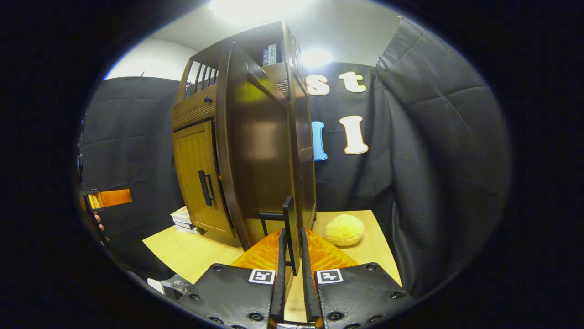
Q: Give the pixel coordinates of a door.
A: <260, 151>
